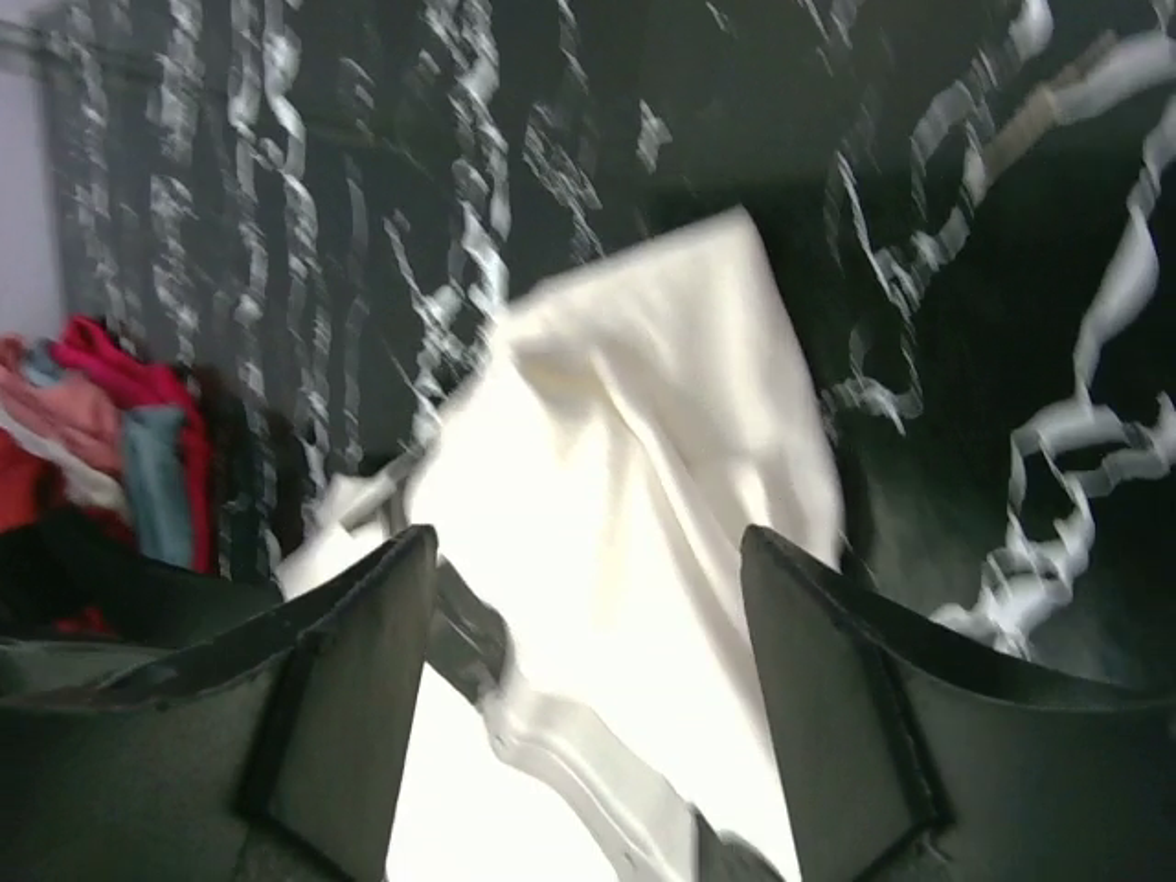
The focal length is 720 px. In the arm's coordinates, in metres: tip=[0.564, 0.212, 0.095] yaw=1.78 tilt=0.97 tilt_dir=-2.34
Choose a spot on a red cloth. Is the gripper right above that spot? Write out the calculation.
Red cloth: at (92, 394)
Going straight down, the gripper lands at: (731, 498)
Offset right in the image ≈ -0.435 m
Offset up in the image ≈ 0.020 m
Image right, in the arm's axes = (cos(yaw), sin(yaw)) = (cos(1.78), sin(1.78)) = (-0.208, 0.978)
Image up, in the arm's axes = (-sin(yaw), cos(yaw)) = (-0.978, -0.208)
Move = offset right × image right + offset up × image up = -0.435 × (-0.208, 0.978) + 0.020 × (-0.978, -0.208) = (0.071, -0.430) m
Target = tip + move = (0.564, 0.212) + (0.071, -0.430) = (0.635, -0.218) m
Length of the move = √(0.071² + (-0.430)²) = 0.436 m
Lined up (within 0.02 m)? 0.436 ≥ 0.02, so no
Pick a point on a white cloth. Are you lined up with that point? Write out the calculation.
White cloth: at (627, 480)
Going straight down, the gripper lands at: (731, 498)
Offset right in the image ≈ -0.026 m
Offset up in the image ≈ 0.003 m
Image right, in the arm's axes = (cos(yaw), sin(yaw)) = (cos(1.78), sin(1.78)) = (-0.208, 0.978)
Image up, in the arm's axes = (-sin(yaw), cos(yaw)) = (-0.978, -0.208)
Move = offset right × image right + offset up × image up = -0.026 × (-0.208, 0.978) + 0.003 × (-0.978, -0.208) = (0.002, -0.026) m
Target = tip + move = (0.564, 0.212) + (0.002, -0.026) = (0.566, 0.186) m
Length of the move = √(0.002² + (-0.026)²) = 0.026 m
Lined up (within 0.02 m)? 0.026 ≥ 0.02, so no
